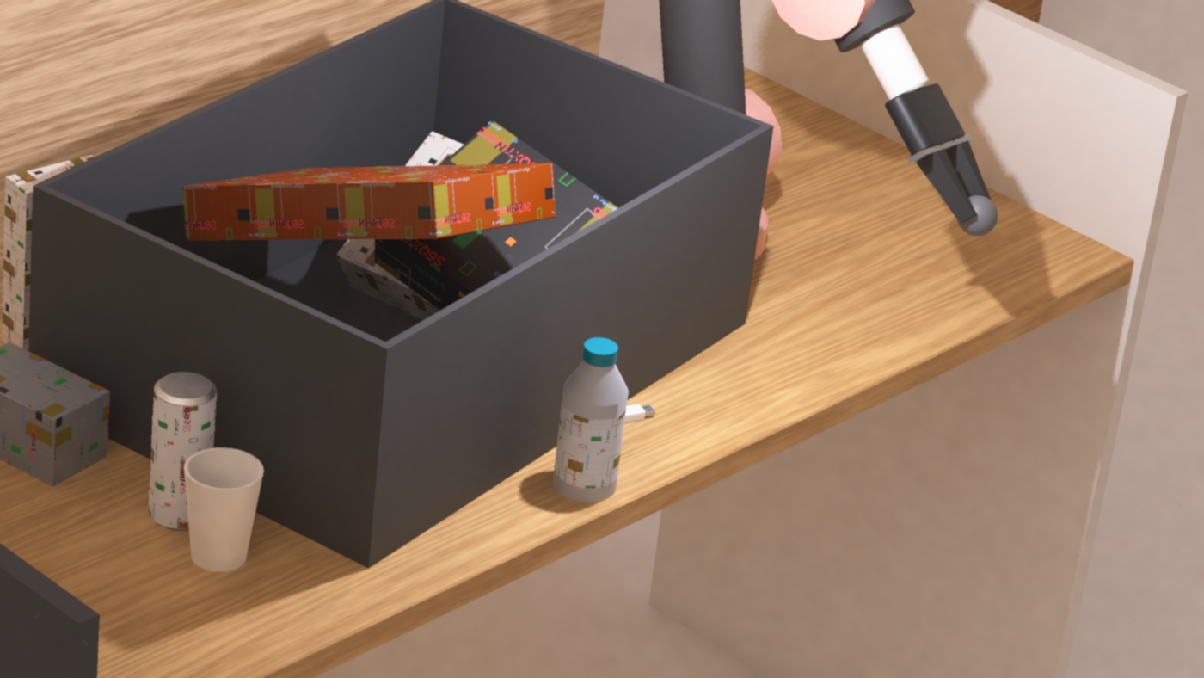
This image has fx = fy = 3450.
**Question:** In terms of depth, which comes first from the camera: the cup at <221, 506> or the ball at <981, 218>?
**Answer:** The cup

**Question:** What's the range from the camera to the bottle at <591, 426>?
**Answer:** Roughly 10.1 feet

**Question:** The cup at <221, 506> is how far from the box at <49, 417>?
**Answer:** Roughly 0.7 feet

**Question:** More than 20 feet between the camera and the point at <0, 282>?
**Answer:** Nope

